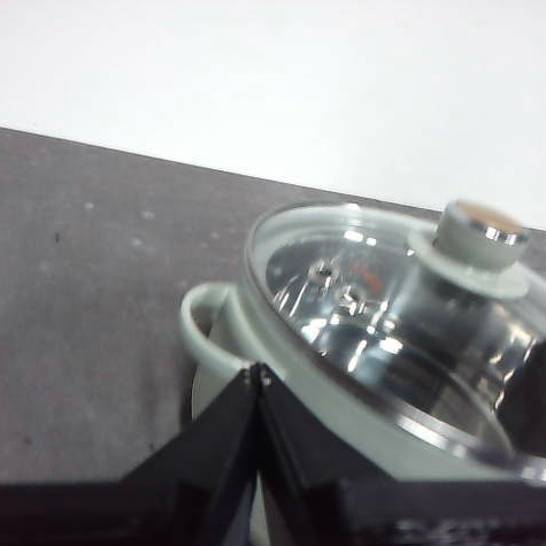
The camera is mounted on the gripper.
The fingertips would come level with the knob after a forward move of 14.5cm.
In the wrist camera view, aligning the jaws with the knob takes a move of 11.5cm right and 0.0cm up.
